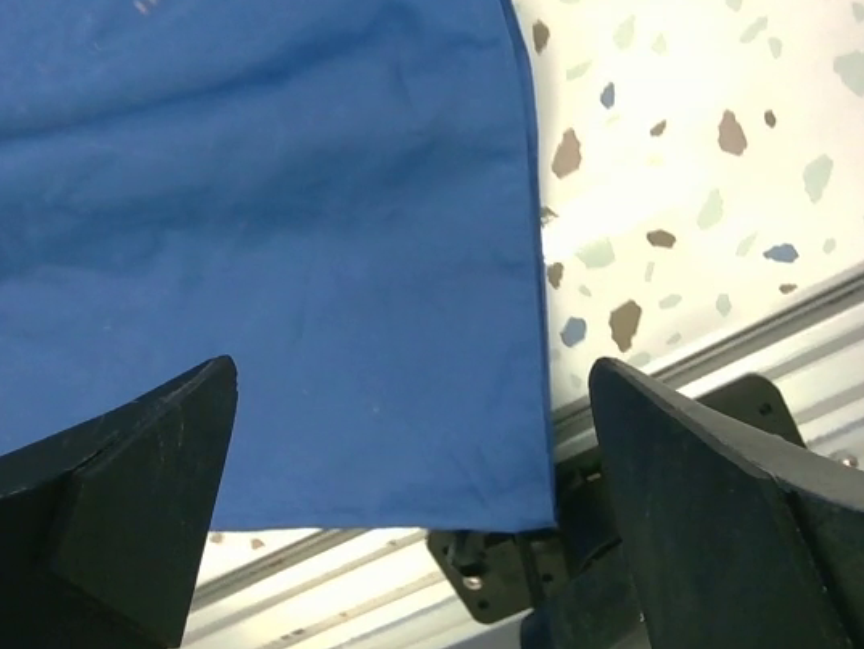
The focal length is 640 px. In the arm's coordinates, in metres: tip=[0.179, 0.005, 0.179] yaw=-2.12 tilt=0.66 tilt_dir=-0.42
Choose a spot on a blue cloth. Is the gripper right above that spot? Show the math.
Blue cloth: at (197, 131)
Spot straight below the gripper: (450, 261)
Error right in the picture ≈ -0.121 m
Error up in the picture ≈ 0.062 m
Picture right, in the arm's axes = (cos(yaw), sin(yaw)) = (cos(-2.12), sin(-2.12)) = (-0.522, -0.853)
Picture up, in the arm's axes = (-sin(yaw), cos(yaw)) = (0.853, -0.522)
Move = error right * picture right + error up * picture up = -0.121 * (-0.522, -0.853) + 0.062 * (0.853, -0.522) = (0.116, 0.071) m
New position = tip + move = (0.179, 0.005) + (0.116, 0.071) = (0.295, 0.076) m
Distance to move = sqrt(0.116^2 + 0.071^2) = 0.136 m
Lined up (within 0.02 m)? 0.136 >= 0.02, so no
